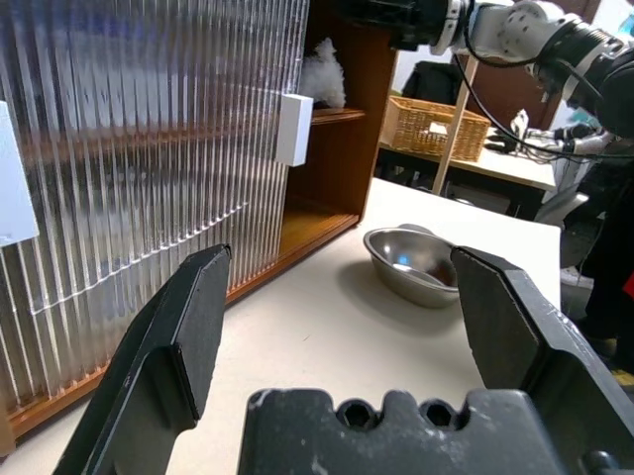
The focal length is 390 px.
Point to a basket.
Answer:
(437, 124)

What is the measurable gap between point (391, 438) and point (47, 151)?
215mm

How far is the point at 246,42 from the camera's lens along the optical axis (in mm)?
284

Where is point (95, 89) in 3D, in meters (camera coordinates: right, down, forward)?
(-0.118, -0.080, 0.205)

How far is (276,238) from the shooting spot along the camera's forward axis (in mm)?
402

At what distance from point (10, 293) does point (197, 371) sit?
18.2cm

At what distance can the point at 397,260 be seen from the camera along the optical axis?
0.474 meters

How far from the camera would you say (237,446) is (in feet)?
0.727

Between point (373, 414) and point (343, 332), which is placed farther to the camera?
point (343, 332)

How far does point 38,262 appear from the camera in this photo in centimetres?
20.6

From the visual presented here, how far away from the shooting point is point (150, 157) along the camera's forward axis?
0.245m

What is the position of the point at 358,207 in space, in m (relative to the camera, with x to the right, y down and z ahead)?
(0.060, -0.048, 0.575)

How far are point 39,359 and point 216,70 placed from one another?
0.215 meters

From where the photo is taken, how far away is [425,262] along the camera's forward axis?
18.73 inches

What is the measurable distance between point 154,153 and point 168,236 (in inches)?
2.38

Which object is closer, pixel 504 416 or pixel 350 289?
pixel 504 416

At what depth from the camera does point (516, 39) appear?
15.09 inches

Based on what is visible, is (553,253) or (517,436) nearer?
(517,436)
